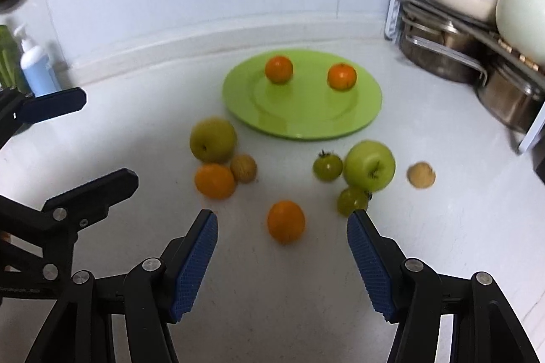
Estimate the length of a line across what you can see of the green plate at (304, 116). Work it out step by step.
True size ≈ 21.6 cm
Edge pixels: (222, 86), (382, 103)
Size in the image = √((382 - 222)² + (103 - 86)²) = 161 px
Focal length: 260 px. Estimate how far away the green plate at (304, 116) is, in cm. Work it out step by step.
Depth = focal length × true size / size in the image = 260 × 21.6 / 161 = 34.9 cm
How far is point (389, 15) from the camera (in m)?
0.488
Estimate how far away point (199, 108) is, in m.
0.344
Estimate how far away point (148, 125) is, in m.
0.317
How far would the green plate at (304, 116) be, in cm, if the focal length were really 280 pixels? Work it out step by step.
Depth = focal length × true size / size in the image = 280 × 21.6 / 161 = 37.6 cm
